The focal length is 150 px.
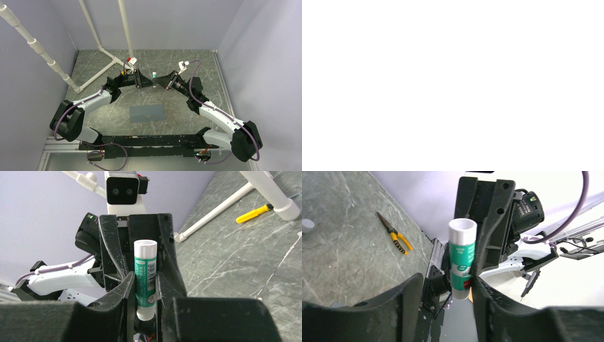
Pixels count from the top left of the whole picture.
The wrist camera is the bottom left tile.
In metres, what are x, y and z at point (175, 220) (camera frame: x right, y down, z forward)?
(0.109, -0.178, 0.794)

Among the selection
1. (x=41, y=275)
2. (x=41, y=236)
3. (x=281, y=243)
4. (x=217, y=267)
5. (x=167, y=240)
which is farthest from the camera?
(x=41, y=236)

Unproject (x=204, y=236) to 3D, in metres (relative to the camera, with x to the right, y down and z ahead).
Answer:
(0.194, -0.075, 0.598)

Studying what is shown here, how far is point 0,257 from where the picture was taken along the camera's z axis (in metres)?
0.652

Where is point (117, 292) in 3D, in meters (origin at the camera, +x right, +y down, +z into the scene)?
(-0.022, 0.022, 0.093)

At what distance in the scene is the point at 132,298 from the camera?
0.087m

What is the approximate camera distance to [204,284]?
47.9cm

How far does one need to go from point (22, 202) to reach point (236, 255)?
31.93 inches

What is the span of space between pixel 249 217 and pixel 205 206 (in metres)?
0.287

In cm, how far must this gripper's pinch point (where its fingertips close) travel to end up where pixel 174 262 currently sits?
4.4

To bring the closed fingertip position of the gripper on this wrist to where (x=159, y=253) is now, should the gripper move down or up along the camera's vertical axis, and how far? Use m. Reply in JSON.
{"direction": "up", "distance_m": 0.022}

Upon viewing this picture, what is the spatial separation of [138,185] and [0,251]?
772 millimetres

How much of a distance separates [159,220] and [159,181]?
0.594 m

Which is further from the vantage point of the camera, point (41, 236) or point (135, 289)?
point (41, 236)

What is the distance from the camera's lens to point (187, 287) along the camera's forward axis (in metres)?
0.536

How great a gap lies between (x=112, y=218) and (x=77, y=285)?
248 millimetres

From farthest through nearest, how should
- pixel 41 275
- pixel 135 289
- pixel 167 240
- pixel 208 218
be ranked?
pixel 208 218
pixel 41 275
pixel 167 240
pixel 135 289

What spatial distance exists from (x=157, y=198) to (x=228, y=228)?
37.0 cm

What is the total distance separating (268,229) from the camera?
386mm

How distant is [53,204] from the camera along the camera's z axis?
0.640 metres

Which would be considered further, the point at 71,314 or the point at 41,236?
the point at 41,236

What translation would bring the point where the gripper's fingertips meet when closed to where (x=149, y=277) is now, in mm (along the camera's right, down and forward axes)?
(2, 0, -16)

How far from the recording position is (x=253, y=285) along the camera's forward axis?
35.4 cm

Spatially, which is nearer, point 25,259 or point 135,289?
point 135,289

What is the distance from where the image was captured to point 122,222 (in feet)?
0.669

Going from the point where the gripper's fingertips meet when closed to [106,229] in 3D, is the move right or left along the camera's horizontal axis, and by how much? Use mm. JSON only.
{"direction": "left", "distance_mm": 51}

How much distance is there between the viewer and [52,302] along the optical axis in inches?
1.32
